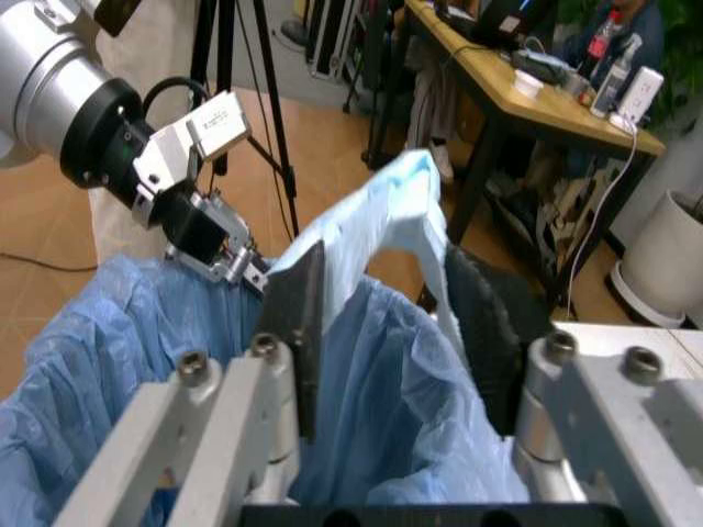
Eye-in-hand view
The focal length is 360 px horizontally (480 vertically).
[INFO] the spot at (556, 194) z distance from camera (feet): 6.8
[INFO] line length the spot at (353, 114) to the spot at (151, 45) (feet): 6.8
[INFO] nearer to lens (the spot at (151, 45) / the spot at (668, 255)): spot at (151, 45)
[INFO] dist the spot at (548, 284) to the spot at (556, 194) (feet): 1.9
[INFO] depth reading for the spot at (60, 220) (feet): 4.4
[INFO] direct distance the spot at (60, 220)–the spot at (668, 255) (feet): 9.1
